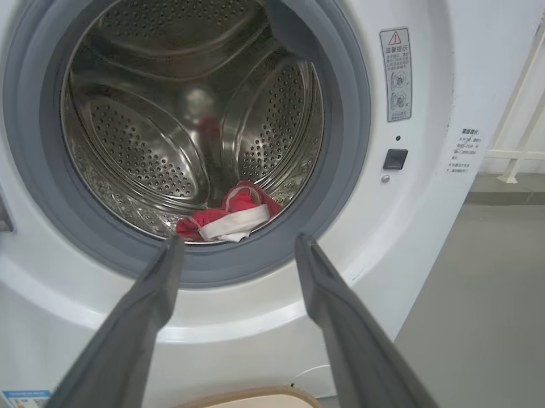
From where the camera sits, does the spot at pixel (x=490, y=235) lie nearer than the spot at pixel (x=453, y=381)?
nope

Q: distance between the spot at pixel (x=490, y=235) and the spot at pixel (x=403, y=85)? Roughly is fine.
approx. 106 centimetres

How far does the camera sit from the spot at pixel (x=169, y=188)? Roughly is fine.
approx. 56 centimetres

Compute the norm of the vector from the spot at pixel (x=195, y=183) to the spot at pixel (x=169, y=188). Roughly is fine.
approx. 5 centimetres

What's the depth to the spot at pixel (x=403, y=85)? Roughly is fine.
approx. 26 centimetres

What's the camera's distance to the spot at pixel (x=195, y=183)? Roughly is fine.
approx. 57 centimetres

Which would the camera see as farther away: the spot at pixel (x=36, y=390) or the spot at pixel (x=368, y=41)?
the spot at pixel (x=36, y=390)

